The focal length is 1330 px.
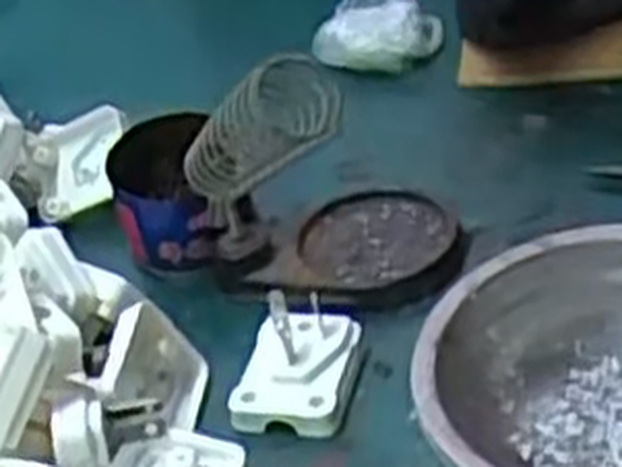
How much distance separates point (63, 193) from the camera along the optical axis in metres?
0.571

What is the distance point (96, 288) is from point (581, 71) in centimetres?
23.9

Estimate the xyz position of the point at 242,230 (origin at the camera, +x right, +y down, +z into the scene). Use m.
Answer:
(-0.026, -0.001, 0.506)

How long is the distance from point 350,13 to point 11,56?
15.19 inches

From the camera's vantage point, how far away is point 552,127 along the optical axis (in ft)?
1.831

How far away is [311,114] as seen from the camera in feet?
1.449

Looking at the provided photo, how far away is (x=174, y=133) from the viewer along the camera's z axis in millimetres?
535

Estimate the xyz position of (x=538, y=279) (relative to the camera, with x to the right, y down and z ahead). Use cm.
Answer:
(7.5, 1.5, 43.4)

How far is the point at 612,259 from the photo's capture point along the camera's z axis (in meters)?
0.434

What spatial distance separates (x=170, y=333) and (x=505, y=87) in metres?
0.207

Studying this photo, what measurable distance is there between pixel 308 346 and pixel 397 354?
3.4 cm

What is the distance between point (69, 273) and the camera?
1.553ft

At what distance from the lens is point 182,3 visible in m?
0.854

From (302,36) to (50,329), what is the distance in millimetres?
469

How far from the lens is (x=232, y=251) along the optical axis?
511 millimetres

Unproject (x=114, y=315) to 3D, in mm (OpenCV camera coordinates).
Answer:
(-69, 28, 473)

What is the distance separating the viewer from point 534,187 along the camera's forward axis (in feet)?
1.728

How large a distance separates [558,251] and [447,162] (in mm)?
121
